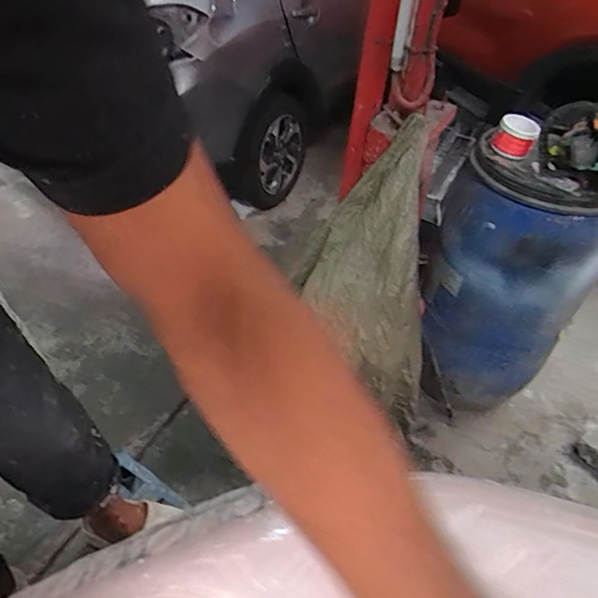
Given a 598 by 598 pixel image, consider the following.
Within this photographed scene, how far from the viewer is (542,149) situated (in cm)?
121.3

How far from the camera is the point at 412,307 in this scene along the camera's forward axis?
4.535ft

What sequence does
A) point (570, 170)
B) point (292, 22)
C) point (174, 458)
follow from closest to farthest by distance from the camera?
1. point (570, 170)
2. point (174, 458)
3. point (292, 22)

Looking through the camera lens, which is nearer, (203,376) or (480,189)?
(203,376)

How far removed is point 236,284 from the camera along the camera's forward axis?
22.4cm

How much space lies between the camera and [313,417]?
219 millimetres

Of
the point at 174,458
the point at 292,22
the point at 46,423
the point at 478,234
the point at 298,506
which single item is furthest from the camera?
the point at 292,22

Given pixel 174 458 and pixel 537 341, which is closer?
pixel 537 341

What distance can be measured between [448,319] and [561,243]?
421 millimetres

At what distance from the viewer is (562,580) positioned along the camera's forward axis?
0.994 ft

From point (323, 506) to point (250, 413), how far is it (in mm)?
54

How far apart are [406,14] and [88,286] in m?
1.756

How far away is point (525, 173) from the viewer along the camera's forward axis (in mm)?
1257

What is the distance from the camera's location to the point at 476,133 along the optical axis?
266.9 cm

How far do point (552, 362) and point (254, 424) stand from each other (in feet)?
6.457

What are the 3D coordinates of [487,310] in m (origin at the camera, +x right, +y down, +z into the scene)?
(0.541, 0.034, 1.380)

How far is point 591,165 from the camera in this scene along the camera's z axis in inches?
46.10

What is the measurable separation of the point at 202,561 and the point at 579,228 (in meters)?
1.166

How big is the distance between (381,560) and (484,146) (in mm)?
1309

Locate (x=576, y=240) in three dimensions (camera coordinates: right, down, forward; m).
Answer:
(0.678, -0.144, 1.178)

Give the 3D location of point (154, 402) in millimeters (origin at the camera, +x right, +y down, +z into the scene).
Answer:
(-543, 388, 1803)

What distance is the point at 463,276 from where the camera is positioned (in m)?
1.404

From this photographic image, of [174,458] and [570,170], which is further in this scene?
[174,458]
